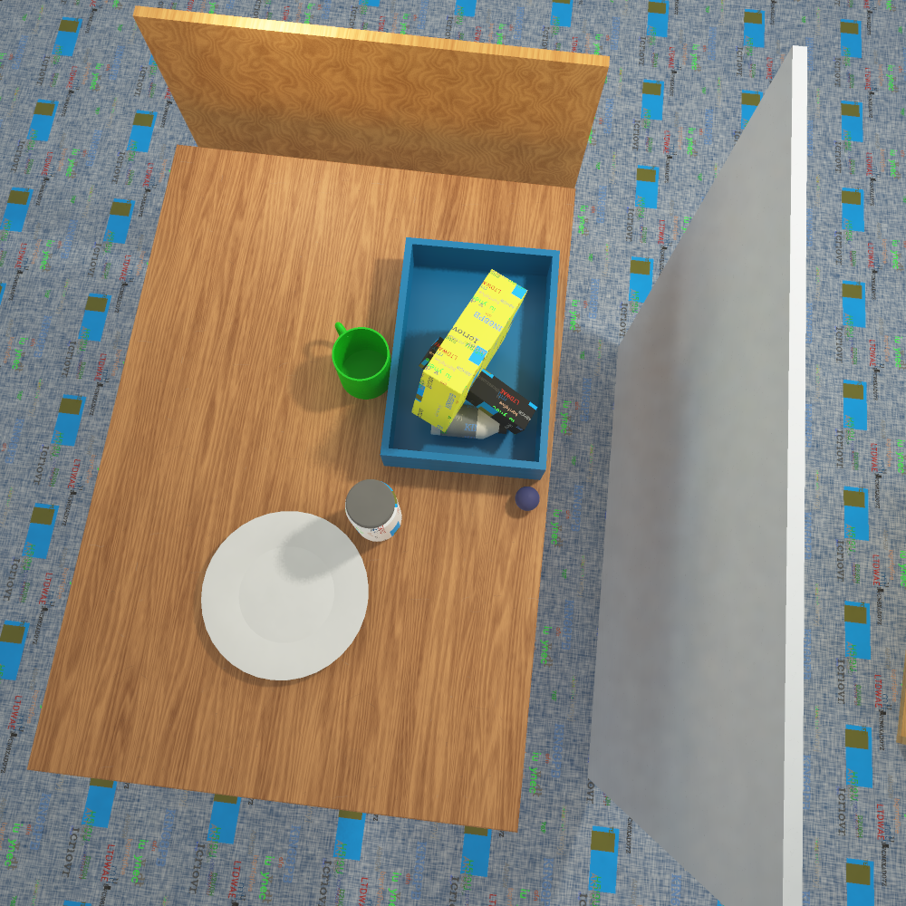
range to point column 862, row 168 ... 2.2 m
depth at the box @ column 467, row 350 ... 1.1 m
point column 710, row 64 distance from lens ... 2.3 m
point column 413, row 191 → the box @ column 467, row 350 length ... 0.5 m
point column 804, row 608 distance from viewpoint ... 1.9 m
